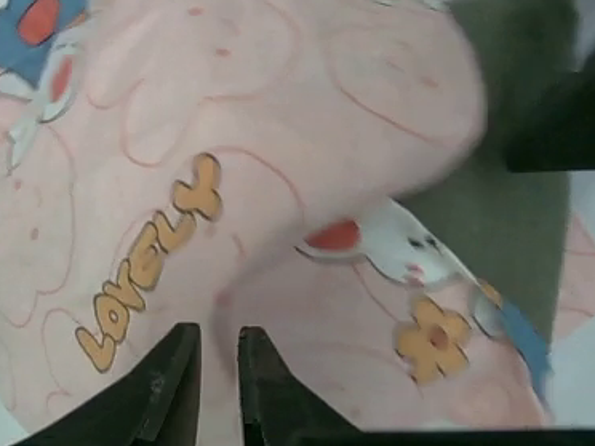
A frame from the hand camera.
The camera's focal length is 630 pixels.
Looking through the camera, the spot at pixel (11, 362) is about 239 millimeters away.
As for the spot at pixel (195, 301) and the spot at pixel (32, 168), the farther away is the spot at pixel (32, 168).
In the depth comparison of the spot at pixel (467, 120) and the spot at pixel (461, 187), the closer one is the spot at pixel (467, 120).
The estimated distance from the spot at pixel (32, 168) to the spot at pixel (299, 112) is 110 millimeters.
